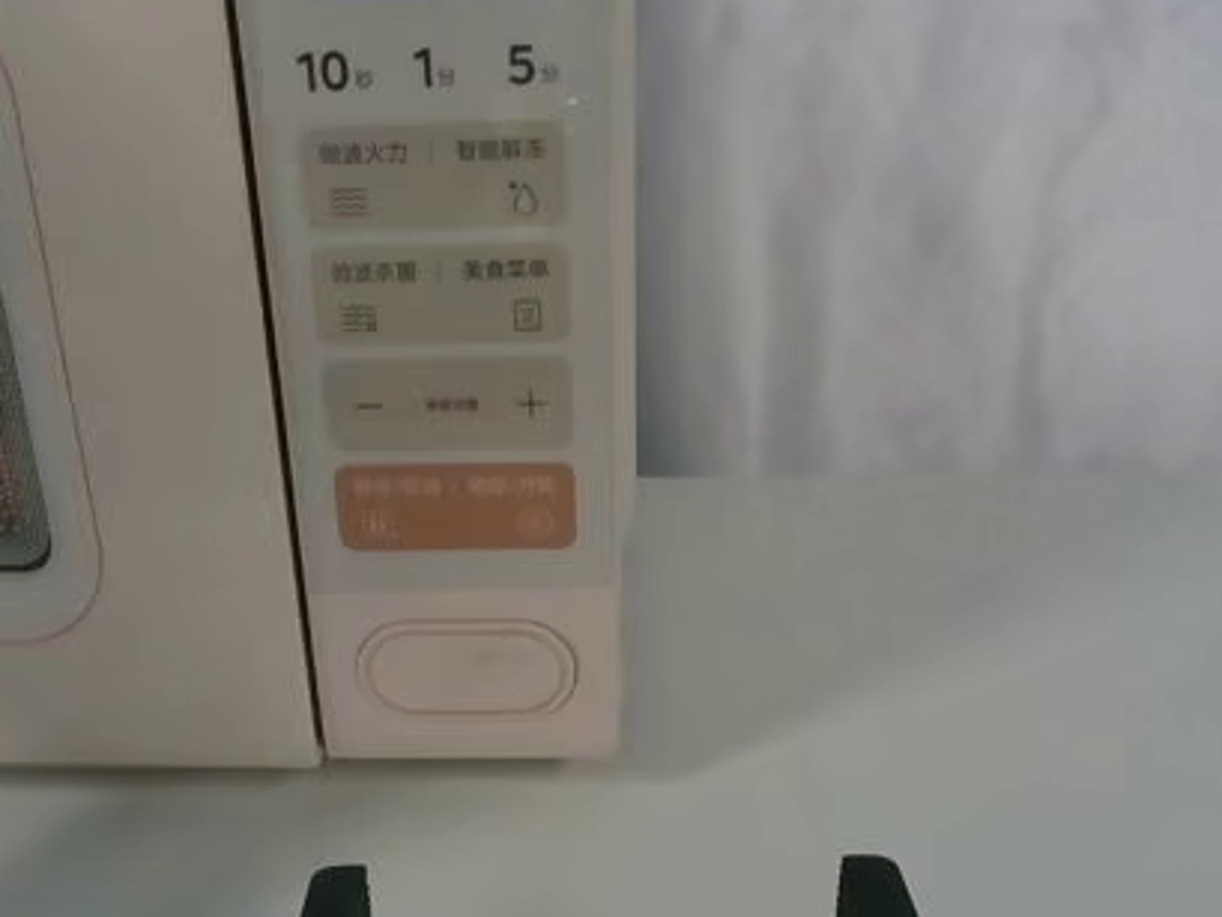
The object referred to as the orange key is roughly 58 mm long.
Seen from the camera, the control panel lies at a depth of 307 mm.
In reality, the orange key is 22 mm wide.
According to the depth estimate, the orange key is 287 mm from the camera.
